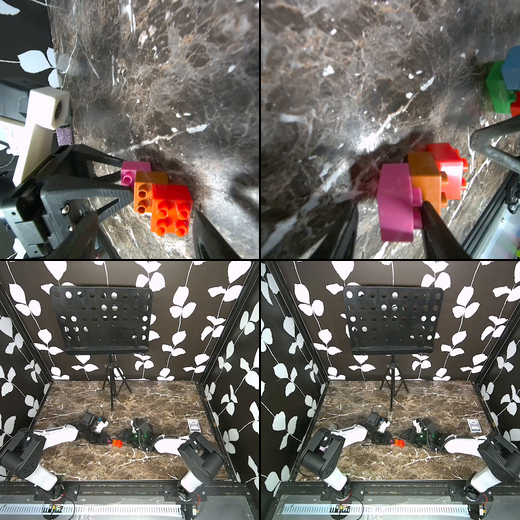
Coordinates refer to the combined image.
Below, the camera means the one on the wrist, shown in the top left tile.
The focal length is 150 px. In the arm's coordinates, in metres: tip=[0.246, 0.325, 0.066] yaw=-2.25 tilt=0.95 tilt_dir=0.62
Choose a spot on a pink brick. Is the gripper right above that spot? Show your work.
Pink brick: at (135, 167)
Spot straight below the gripper: (177, 196)
Gap right in the picture: about -0.053 m
Gap up in the picture: about 0.002 m
Picture right, in the arm's axes = (cos(yaw), sin(yaw)) = (cos(-2.25), sin(-2.25)) = (-0.628, -0.778)
Picture up, in the arm's axes = (-sin(yaw), cos(yaw)) = (0.778, -0.628)
Move = gap right * picture right + gap up * picture up = -0.053 * (-0.628, -0.778) + 0.002 * (0.778, -0.628) = (0.035, 0.040) m
New position = tip + move = (0.246, 0.325) + (0.035, 0.040) = (0.281, 0.365) m
Length of the move = sqrt(0.035^2 + 0.040^2) = 0.053 m
Lined up (within 0.02 m)? 0.053 >= 0.02, so no
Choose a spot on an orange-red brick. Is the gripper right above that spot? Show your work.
Orange-red brick: at (171, 208)
Spot straight below the gripper: (177, 196)
Gap right in the picture: about -0.002 m
Gap up in the picture: about -0.009 m
Picture right, in the arm's axes = (cos(yaw), sin(yaw)) = (cos(-2.25), sin(-2.25)) = (-0.628, -0.778)
Picture up, in the arm's axes = (-sin(yaw), cos(yaw)) = (0.778, -0.628)
Move = gap right * picture right + gap up * picture up = -0.002 * (-0.628, -0.778) + (-0.009) * (0.778, -0.628) = (-0.006, 0.007) m
New position = tip + move = (0.246, 0.325) + (-0.006, 0.007) = (0.240, 0.332) m
Length of the move = sqrt((-0.006)^2 + 0.007^2) = 0.009 m
Lined up (within 0.02 m)? 0.009 < 0.02, so yes
